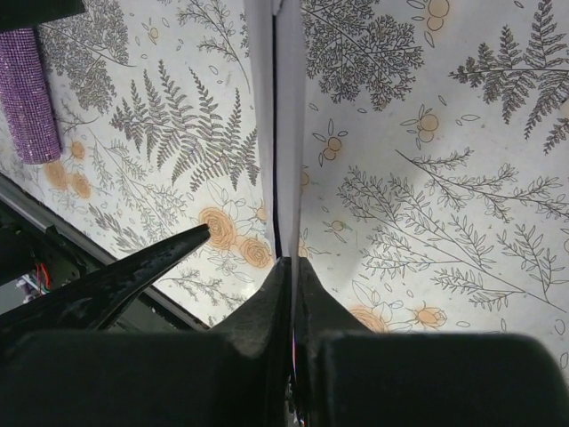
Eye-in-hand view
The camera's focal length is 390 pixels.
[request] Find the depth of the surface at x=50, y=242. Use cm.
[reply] 46.8 cm
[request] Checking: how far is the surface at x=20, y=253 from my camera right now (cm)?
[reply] 46.6 cm
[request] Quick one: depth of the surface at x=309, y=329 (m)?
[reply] 0.077 m
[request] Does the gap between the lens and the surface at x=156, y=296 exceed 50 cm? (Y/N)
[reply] N
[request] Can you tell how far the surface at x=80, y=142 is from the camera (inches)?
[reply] 15.0 in
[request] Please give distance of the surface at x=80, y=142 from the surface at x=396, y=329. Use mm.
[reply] 338 mm
